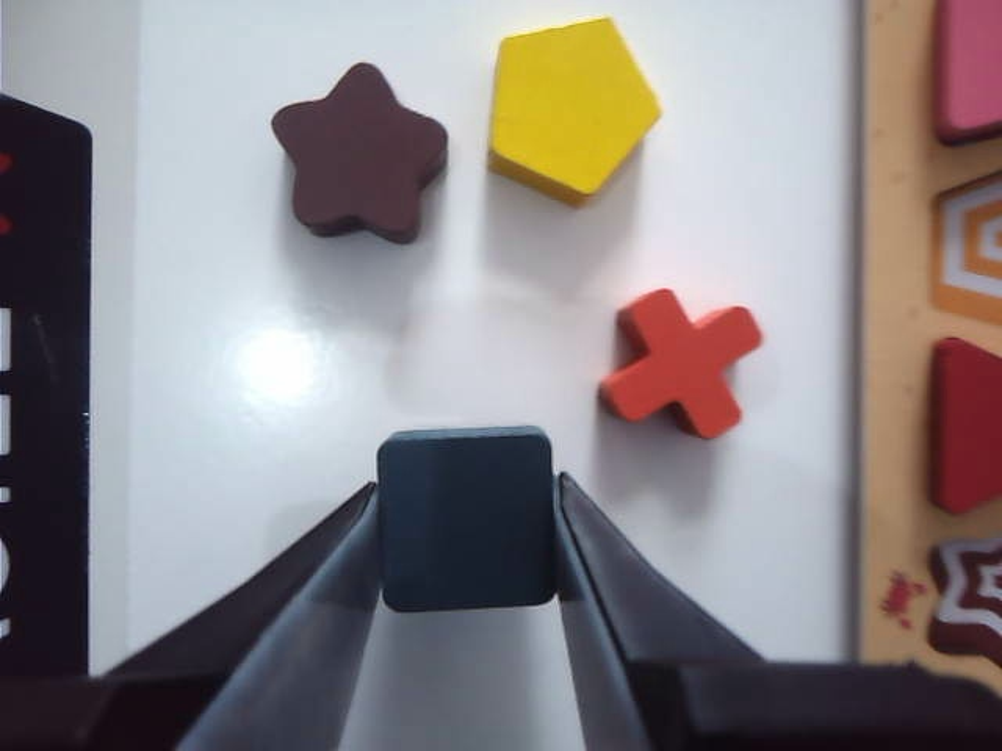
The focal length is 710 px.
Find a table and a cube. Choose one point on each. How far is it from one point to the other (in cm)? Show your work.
Table: pixel (472, 329), depth ≈ 16.0 cm
Cube: pixel (467, 518), depth ≈ 11.1 cm
Offset across the image ≈ 3.3 cm
Depth offset = 16.0 - 11.1 = 4.9 cm
Distance = √(offset across the image² + depth offset²) = √(3.3² + 4.9²) = 5.9 cm
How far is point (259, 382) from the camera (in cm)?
15.5
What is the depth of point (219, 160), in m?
0.15
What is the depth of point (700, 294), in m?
0.17
